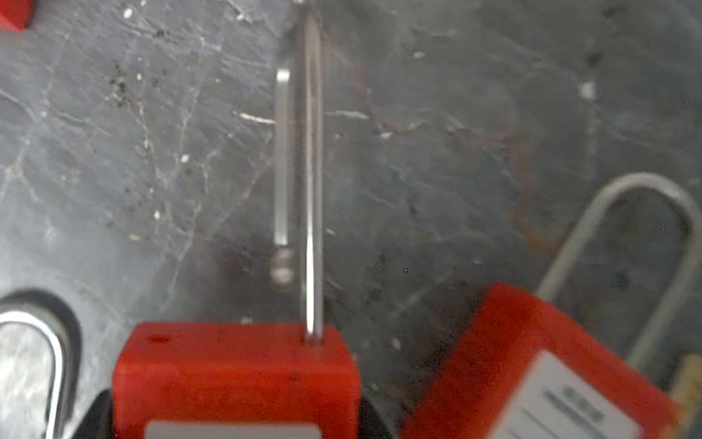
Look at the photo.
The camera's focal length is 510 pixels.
> At what distance from the camera does point (186, 198) appear?
122 millimeters.
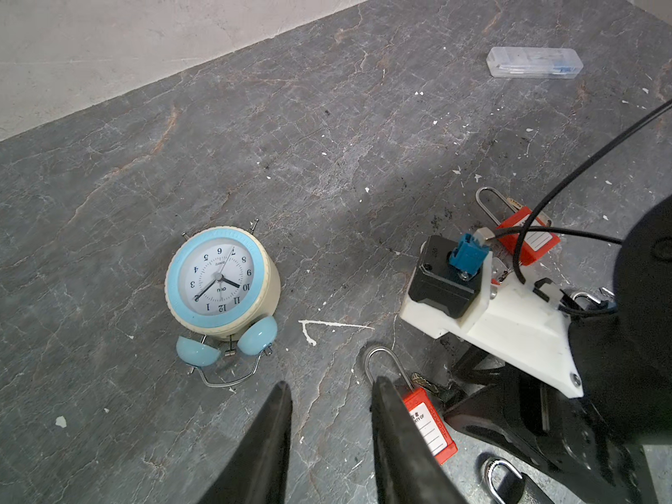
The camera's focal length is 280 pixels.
> At what distance from the camera does point (484, 306) appear?
142 millimeters.
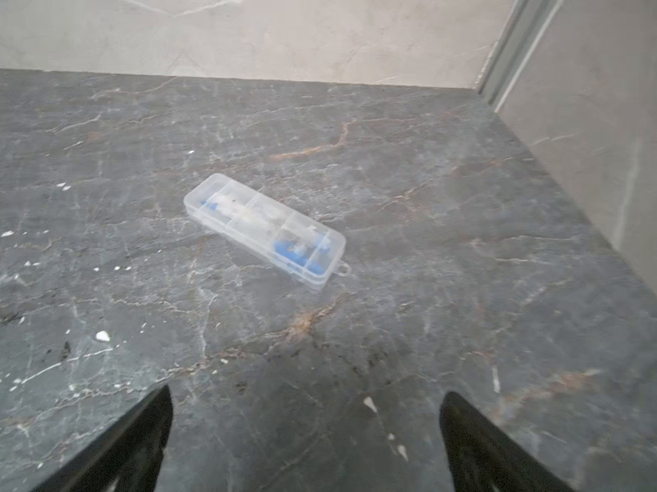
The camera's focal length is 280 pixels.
> At what distance from the camera does point (355, 366) appear?
170 millimeters.
